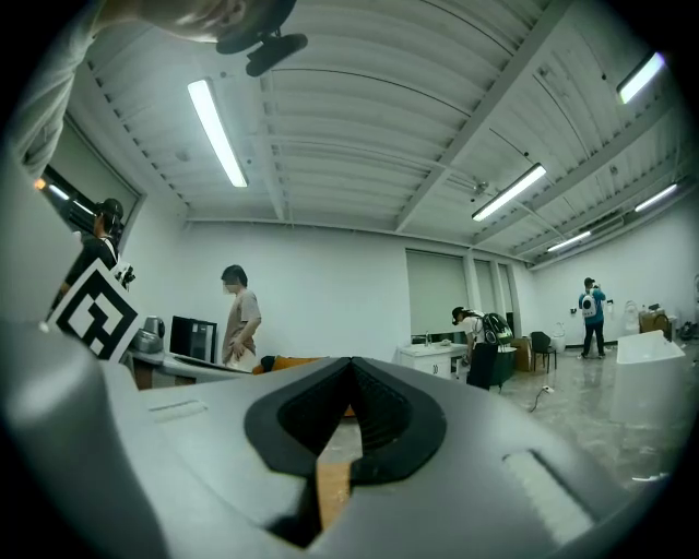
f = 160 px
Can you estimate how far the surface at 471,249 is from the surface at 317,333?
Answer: That's roughly 3573 millimetres.
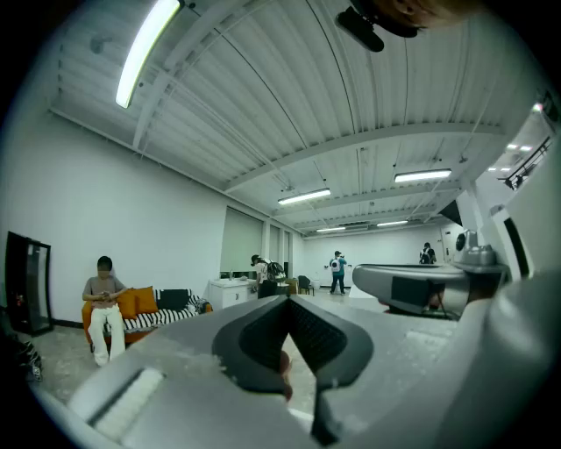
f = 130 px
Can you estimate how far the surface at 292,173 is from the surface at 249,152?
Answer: That's roughly 874 millimetres.
